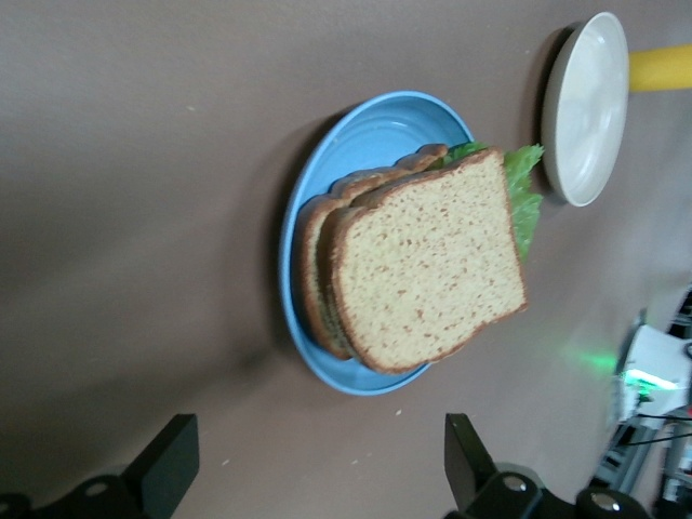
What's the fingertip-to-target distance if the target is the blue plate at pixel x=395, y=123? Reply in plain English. The gap between the jaw tips and the blue plate at pixel x=395, y=123 is about 7.3 inches.
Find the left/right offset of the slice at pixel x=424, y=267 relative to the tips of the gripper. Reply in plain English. The TCP must translate sideways to align with the slice at pixel x=424, y=267, by 2.1 inches to the right.
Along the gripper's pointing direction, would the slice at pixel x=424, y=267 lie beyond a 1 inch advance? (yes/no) yes
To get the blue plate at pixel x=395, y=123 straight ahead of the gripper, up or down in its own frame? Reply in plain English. In the end effector's frame, the vertical direction toward the blue plate at pixel x=395, y=123 is up.
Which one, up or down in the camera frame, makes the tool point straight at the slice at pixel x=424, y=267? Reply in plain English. From the wrist cam's viewpoint, getting the tool on the slice at pixel x=424, y=267 means going up.
